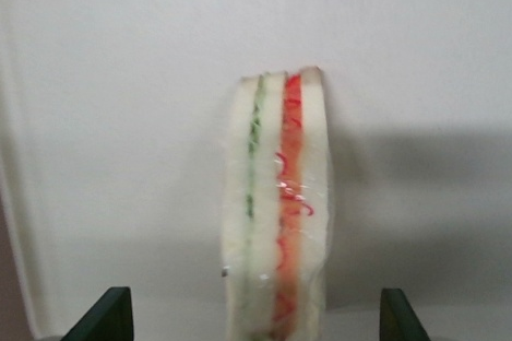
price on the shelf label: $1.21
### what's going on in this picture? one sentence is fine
a white bread sandwich with green and orange-red filling sits on a pale surface, with dark gripper tips at the bottom of the view.

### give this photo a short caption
layered sandwich on a white surface

### 1 cm forward along the gripper axis — would that still leave it short of the sandwich at x=274, y=220? (yes/no)
yes

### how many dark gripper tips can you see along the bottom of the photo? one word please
two

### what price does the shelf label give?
$1.21

### I need to point straight at the sandwich at x=274, y=220. How much left/right, how much up/down?
Move 0.5 cm to the right and 2.0 cm up.

### Are my finger tips less than 30 cm off from the spot at x=463, y=55? (yes/no)
yes

